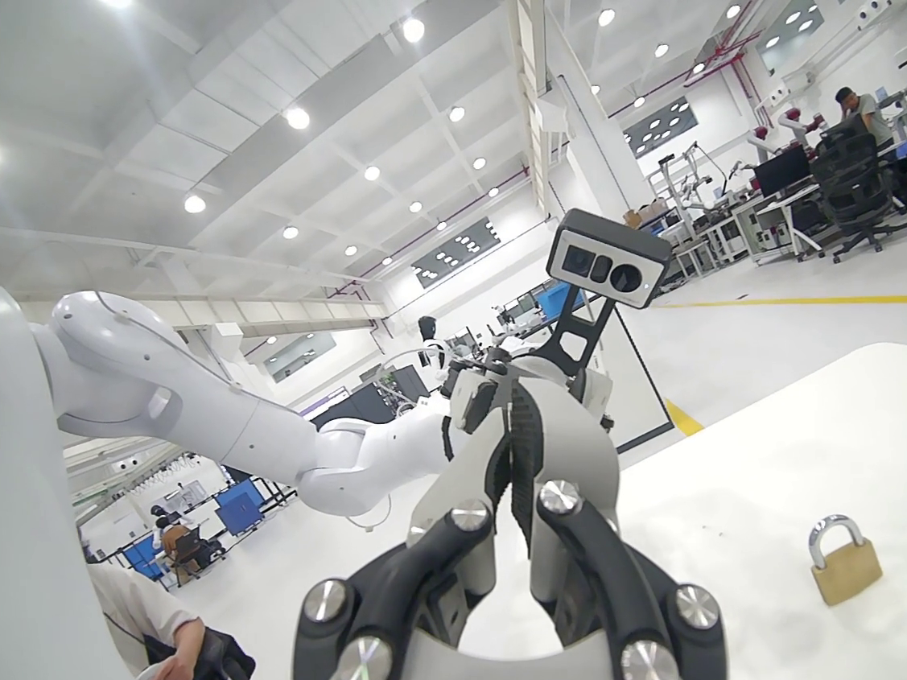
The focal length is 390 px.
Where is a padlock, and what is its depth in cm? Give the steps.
Pixel: (845, 562)
Endpoints: (811, 568), (873, 544)
Size in the image = sqrt((873 - 811)^2 + (568 - 544)^2) = 66 px
Physical size ≈ 4.3 cm
Depth = focal length * physical size / size in the image = 390 * 4.3 / 66 = 25.4 cm
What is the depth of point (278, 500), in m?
5.77
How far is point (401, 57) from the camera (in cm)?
379.8
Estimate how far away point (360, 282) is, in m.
6.81
